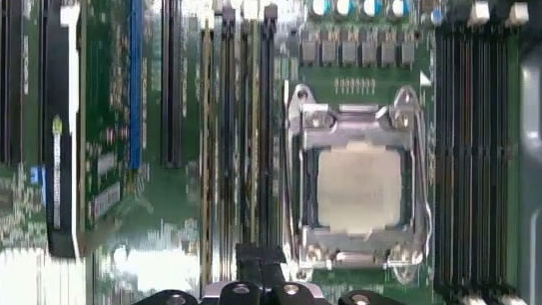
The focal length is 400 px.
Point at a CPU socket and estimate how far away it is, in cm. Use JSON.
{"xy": [357, 214], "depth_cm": 20.1}
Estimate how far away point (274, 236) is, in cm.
20.3
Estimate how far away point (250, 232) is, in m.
0.203
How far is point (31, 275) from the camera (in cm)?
19.2
